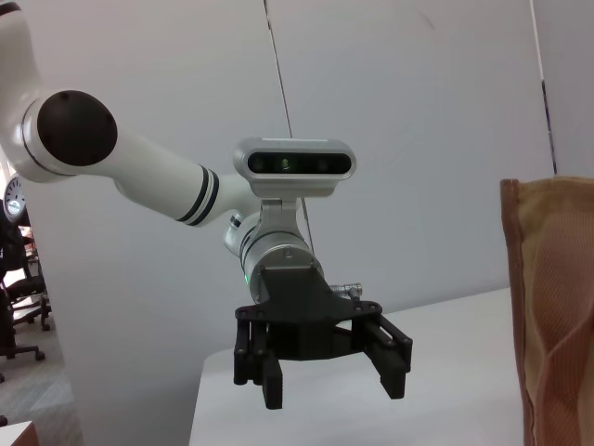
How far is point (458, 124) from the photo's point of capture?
84.6 centimetres

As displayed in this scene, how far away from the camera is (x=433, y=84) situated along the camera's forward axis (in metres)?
0.834

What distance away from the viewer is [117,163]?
46.3cm

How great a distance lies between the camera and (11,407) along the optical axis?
8.191 ft

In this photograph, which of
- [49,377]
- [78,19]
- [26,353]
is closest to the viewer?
[78,19]

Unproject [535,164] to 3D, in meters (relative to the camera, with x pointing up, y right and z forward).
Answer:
(0.090, 0.355, 0.864)

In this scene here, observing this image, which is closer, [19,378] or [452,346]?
[452,346]

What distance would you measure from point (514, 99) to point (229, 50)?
427mm

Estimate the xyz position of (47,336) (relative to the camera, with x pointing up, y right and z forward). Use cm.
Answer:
(-71.1, -161.3, 358.3)

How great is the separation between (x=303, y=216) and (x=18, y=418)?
209.0 centimetres

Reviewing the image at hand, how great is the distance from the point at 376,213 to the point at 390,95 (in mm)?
175

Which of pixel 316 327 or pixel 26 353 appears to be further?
pixel 26 353

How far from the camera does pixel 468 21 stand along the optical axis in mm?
828

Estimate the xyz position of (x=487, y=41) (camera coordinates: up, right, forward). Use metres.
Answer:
(0.269, 0.271, 0.834)

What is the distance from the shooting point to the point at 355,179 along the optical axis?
0.841 metres

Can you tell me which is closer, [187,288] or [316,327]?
[316,327]

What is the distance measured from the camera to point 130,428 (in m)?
0.851

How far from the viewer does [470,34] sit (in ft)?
2.725

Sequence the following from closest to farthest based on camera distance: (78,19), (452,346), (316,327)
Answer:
1. (316,327)
2. (452,346)
3. (78,19)

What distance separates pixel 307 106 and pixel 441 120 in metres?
0.201

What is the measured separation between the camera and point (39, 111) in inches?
16.52

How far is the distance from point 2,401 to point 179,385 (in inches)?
85.85

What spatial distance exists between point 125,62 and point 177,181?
1.210 feet
